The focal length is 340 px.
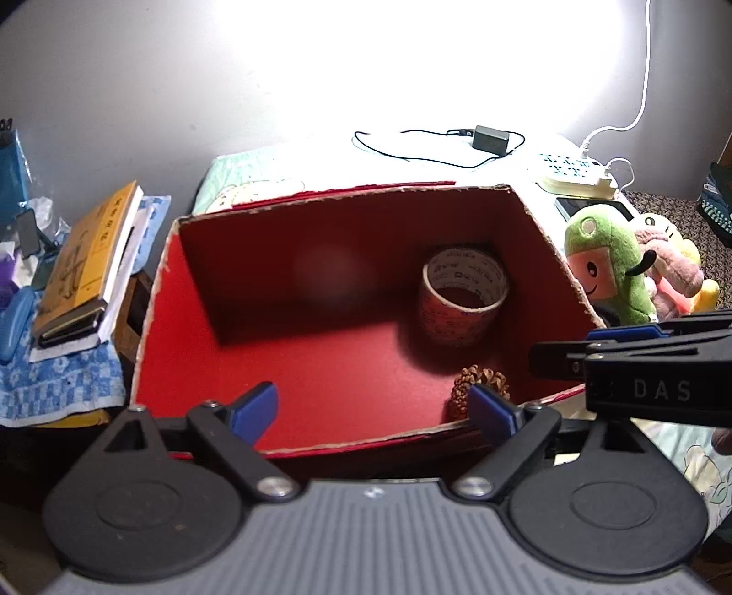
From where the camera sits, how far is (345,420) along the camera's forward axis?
0.28m

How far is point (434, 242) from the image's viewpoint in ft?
1.03

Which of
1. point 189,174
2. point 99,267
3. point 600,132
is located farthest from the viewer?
point 600,132

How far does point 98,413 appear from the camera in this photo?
0.28 meters

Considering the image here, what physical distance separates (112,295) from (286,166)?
0.34m

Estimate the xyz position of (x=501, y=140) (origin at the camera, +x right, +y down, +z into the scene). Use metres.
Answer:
(0.225, -0.297, 0.537)

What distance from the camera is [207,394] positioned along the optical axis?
260 millimetres

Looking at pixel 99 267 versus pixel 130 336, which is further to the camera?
pixel 130 336

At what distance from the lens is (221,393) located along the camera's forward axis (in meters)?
0.28

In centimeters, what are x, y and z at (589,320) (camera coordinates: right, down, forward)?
(14.1, 1.1, 19.4)

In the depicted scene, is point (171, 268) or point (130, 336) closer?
point (171, 268)

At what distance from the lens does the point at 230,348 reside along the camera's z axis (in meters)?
0.31

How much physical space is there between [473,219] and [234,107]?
0.48 meters

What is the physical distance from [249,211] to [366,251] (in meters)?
0.11

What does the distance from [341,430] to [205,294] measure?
0.18 metres

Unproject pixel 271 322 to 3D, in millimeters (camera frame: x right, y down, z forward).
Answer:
(-107, 19, 333)

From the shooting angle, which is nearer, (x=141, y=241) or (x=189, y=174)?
(x=141, y=241)

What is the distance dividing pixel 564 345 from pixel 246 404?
0.443ft

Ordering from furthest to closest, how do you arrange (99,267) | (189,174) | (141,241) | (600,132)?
(600,132)
(189,174)
(141,241)
(99,267)

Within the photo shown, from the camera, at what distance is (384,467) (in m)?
0.20

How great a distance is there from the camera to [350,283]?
33.8 centimetres

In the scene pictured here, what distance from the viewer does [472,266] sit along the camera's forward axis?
0.34m

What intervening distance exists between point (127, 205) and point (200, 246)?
302 millimetres
